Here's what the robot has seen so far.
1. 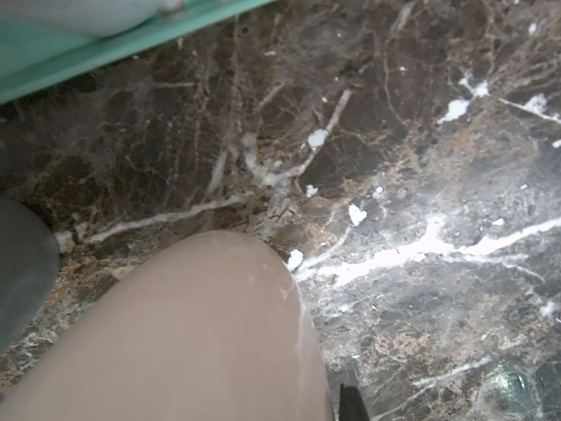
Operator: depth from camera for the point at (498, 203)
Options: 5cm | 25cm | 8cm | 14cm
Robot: 14cm
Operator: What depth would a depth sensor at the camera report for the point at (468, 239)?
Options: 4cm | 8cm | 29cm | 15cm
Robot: 15cm
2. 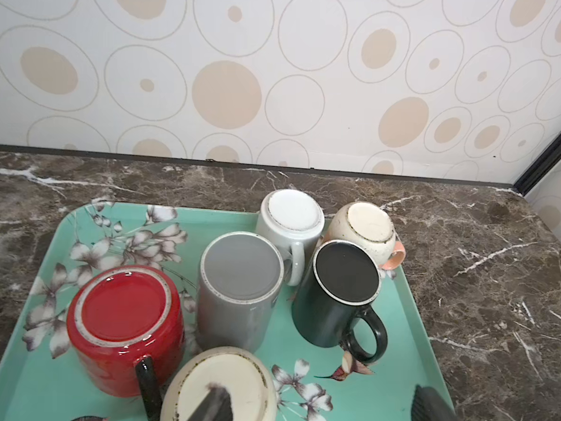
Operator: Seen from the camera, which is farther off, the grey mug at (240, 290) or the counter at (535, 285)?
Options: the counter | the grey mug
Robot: the counter
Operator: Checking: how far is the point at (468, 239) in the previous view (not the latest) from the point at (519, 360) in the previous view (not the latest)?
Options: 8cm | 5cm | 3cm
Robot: 8cm
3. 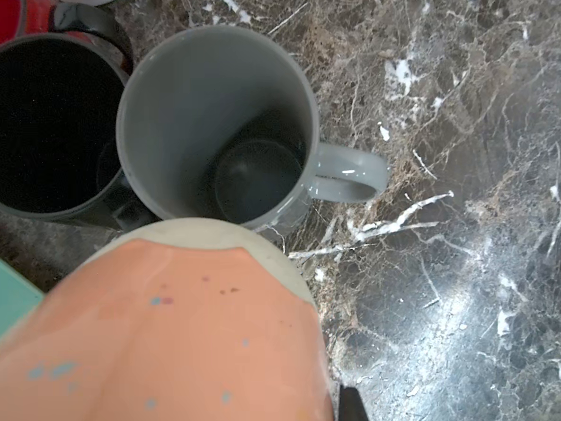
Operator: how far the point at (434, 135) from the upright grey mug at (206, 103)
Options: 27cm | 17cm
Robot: 17cm
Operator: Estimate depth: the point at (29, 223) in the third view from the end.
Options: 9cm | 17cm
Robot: 17cm
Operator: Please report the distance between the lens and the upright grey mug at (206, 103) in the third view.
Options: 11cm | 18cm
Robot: 18cm
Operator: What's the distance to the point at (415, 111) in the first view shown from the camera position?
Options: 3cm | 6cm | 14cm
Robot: 14cm
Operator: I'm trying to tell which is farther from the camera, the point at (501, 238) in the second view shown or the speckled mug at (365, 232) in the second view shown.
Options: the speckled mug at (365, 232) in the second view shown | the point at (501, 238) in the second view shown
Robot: the point at (501, 238) in the second view shown
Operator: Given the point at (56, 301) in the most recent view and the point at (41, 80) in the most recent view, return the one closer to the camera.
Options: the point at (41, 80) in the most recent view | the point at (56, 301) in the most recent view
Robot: the point at (56, 301) in the most recent view
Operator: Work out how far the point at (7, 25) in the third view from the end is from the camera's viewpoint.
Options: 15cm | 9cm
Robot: 15cm
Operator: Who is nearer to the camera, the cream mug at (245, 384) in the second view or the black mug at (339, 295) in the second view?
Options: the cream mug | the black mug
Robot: the cream mug
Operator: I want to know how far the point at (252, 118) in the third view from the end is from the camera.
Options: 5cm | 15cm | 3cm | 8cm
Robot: 15cm
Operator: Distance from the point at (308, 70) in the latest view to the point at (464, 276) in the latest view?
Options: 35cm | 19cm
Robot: 19cm
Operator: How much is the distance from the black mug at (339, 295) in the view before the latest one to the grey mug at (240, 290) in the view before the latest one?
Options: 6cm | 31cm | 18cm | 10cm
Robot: 10cm
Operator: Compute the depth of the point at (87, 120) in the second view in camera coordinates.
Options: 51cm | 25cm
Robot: 51cm
